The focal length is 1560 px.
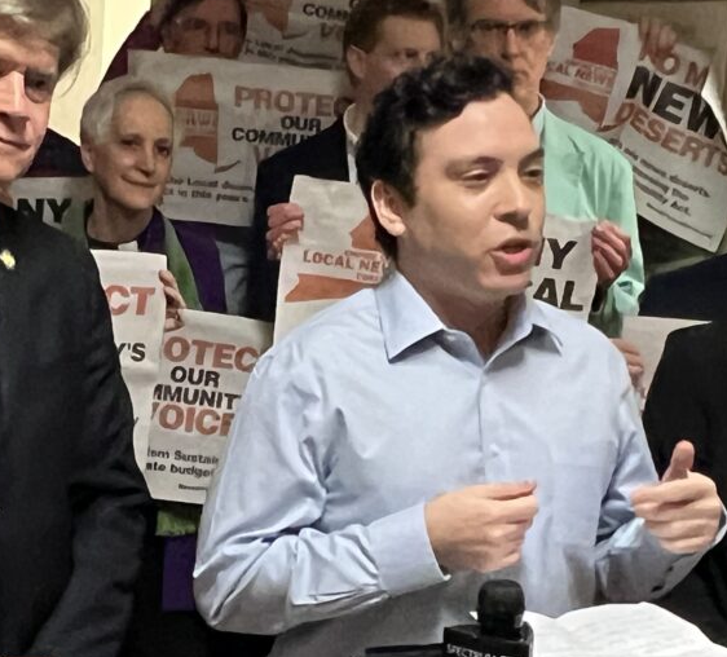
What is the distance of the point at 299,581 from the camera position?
1824 mm

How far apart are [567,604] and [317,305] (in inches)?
42.6

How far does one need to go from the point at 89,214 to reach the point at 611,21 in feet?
4.31

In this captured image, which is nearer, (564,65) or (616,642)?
(616,642)

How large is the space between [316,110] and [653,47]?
84 centimetres

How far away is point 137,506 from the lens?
2.14 m

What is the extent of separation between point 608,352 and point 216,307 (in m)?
1.21

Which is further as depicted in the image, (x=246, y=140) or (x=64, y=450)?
(x=246, y=140)

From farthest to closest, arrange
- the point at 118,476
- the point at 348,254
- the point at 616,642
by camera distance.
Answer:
the point at 348,254 → the point at 118,476 → the point at 616,642

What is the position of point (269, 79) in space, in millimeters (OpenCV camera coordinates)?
(-199, -528, 3336)

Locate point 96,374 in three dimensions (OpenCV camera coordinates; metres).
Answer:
(-0.36, 0.06, 2.07)

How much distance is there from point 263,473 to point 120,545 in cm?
30

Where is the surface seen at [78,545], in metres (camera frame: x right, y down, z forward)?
(-0.38, 0.29, 2.06)

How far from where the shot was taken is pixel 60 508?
201cm

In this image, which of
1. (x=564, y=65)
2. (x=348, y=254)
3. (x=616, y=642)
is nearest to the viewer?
(x=616, y=642)

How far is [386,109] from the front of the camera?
6.82ft

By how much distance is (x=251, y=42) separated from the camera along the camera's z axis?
3.49m

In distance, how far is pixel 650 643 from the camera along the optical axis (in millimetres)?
1783

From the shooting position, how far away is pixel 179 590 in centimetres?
313

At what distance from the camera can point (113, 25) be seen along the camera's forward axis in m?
3.44

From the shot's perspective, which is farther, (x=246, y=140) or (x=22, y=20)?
(x=246, y=140)

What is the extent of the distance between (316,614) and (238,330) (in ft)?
4.14

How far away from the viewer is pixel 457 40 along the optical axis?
3.21 metres
